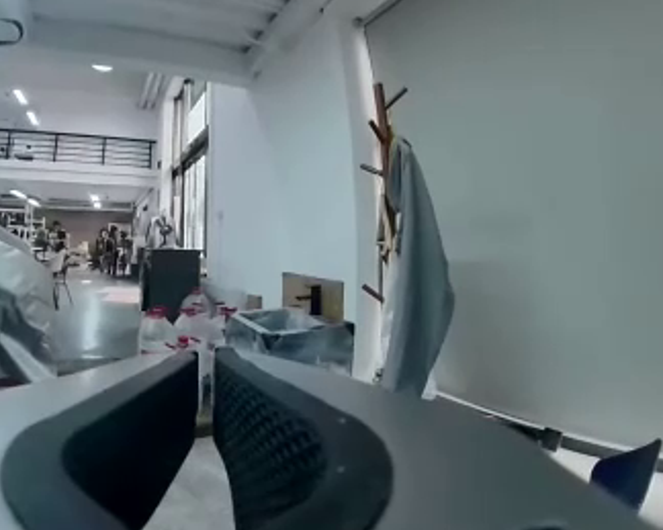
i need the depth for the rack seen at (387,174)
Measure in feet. Around 3.1 ft.
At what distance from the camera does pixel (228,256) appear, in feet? Around 10.0 ft.
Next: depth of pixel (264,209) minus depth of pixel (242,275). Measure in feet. Around -1.2 ft.
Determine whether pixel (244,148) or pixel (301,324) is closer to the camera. Pixel (301,324).
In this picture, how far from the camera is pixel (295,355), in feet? Around 4.9 ft.
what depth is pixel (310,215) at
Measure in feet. Around 6.5 ft.
